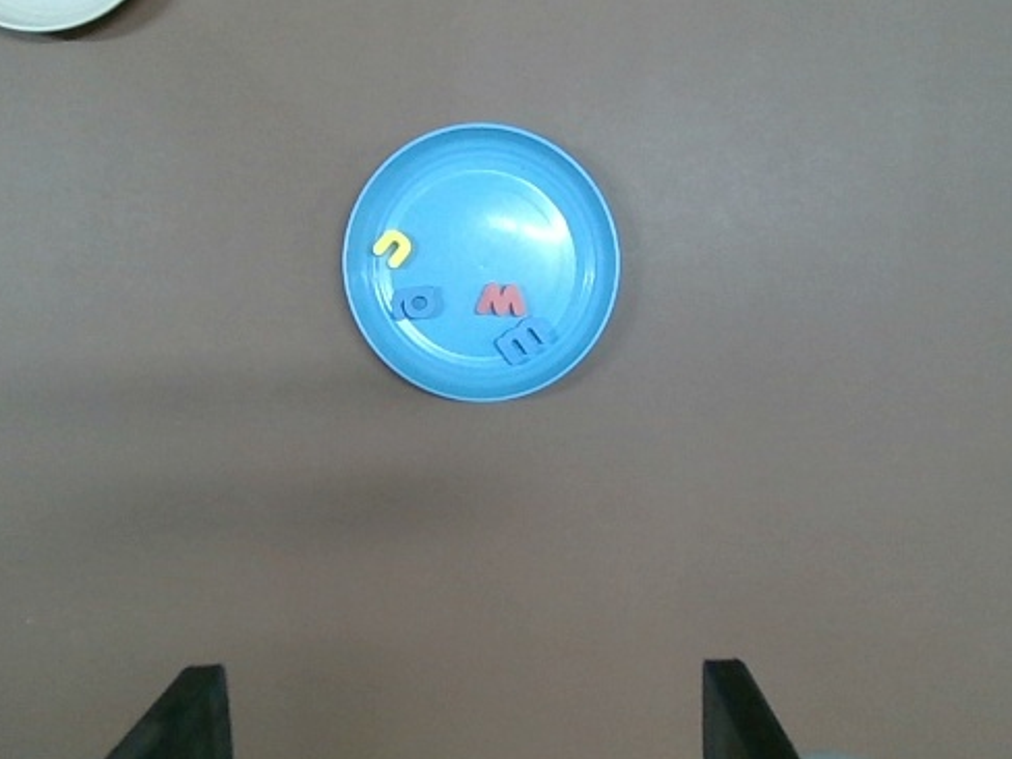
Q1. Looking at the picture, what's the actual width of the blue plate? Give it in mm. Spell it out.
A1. one hundred ninety-eight millimetres

